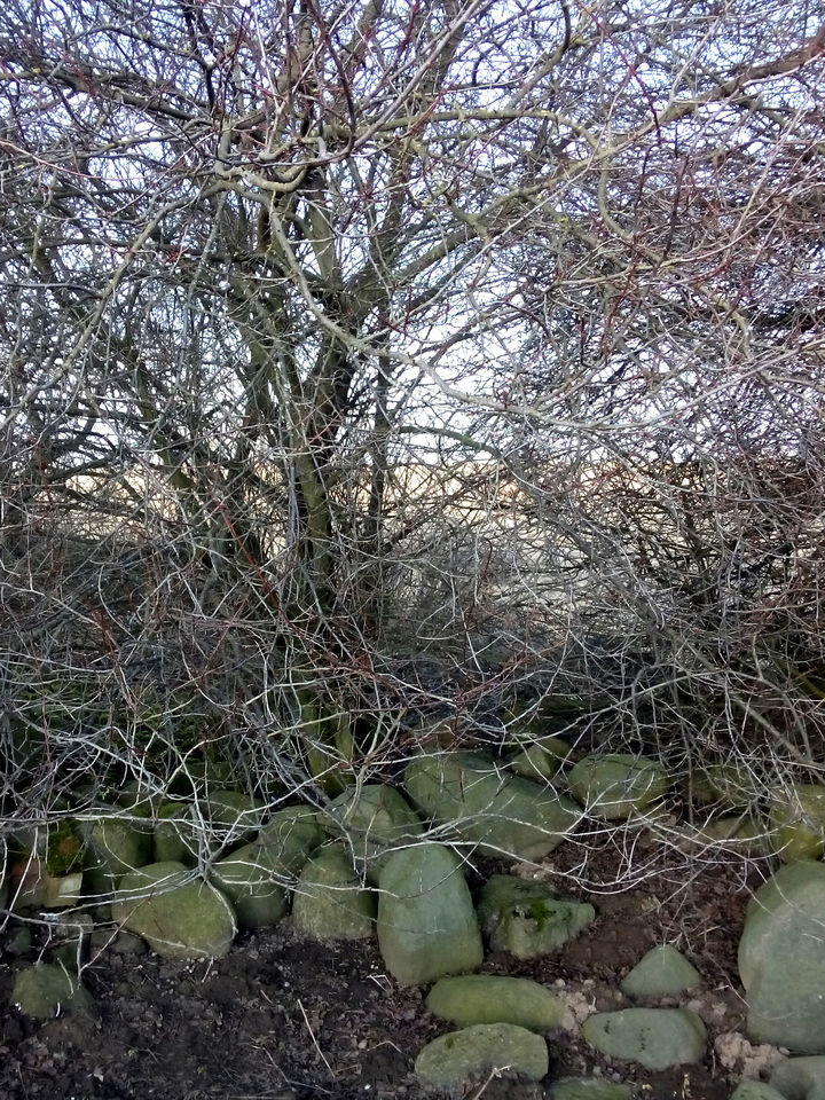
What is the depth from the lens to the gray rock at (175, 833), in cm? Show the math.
Edges: (179, 802), (179, 862)
True span across the line of sight ≈ 28.9 cm
Span in pixels = 862 − 802 = 60 px
Focal length ≈ 1030 px
Depth = focal length × true span / span in pixels = 1030 × 28.9 / 60 = 496.1 cm
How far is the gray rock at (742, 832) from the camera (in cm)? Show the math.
Edges: (702, 826), (775, 848)
True span across the line of sight ≈ 35.7 cm
Span in pixels = √((775 − 702)² + (848 − 826)²) = 76 px
Depth = focal length × true span / span in pixels = 1030 × 35.7 / 76 = 483.8 cm
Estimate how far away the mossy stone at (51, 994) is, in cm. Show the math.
Edges: (11, 999), (91, 999)
True span across the line of sight ≈ 33.2 cm
Span in pixels = 91 − 11 = 80 px
Depth = focal length × true span / span in pixels = 1030 × 33.2 / 80 = 427.4 cm
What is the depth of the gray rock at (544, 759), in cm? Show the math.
Edges: (511, 757), (567, 757)
True span across the line of sight ≈ 29.7 cm
Span in pixels = 567 − 511 = 56 px
Depth = focal length × true span / span in pixels = 1030 × 29.7 / 56 = 546.3 cm
